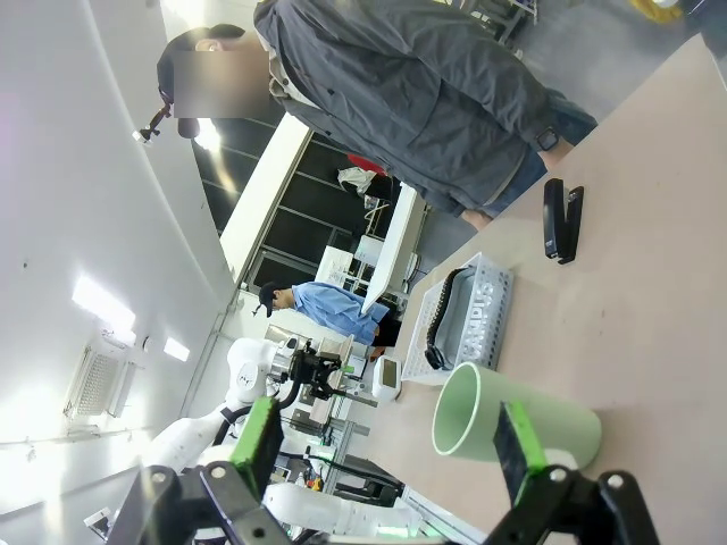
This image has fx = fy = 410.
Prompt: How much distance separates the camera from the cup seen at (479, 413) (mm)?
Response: 311 millimeters

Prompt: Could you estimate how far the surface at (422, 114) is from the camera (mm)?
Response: 763 millimeters

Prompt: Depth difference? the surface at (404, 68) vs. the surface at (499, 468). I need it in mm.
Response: 224 millimeters

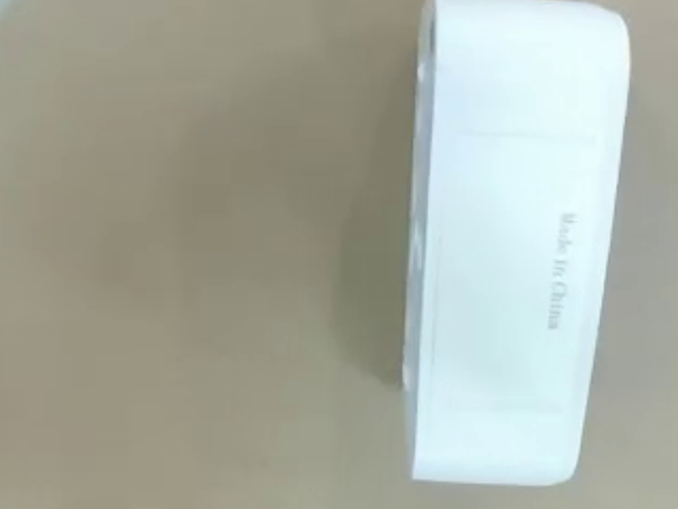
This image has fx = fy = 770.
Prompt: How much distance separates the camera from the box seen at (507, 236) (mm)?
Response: 188 millimeters

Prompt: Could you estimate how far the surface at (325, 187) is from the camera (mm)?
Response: 258 millimeters

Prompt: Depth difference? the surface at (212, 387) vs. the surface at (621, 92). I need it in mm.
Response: 100 millimeters

